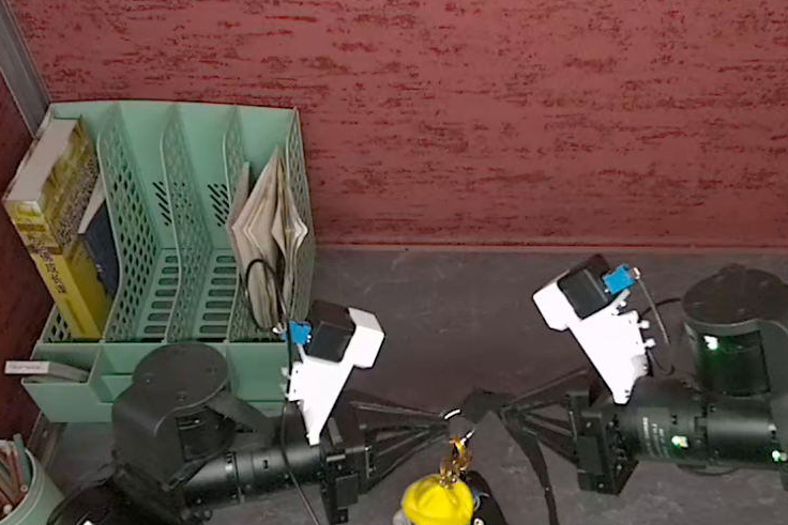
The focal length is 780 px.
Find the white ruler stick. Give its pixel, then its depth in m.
(19, 367), 0.867 m
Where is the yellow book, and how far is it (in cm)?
(49, 194), 93.4 cm
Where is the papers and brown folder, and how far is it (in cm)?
(268, 230), 94.1 cm
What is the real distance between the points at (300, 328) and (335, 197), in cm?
72.3
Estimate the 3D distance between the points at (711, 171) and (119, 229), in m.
0.855
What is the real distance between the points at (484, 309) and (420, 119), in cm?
29.1
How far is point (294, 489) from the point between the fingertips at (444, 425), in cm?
12.1
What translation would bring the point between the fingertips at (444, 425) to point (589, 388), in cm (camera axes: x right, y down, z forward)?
9.5, -3.4, -7.5
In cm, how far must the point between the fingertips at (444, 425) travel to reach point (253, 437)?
14.4
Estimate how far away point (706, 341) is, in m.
0.434
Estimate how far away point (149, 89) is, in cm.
105.1
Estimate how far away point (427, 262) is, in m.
1.229
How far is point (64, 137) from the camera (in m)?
0.981
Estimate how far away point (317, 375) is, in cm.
51.5
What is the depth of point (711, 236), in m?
1.261
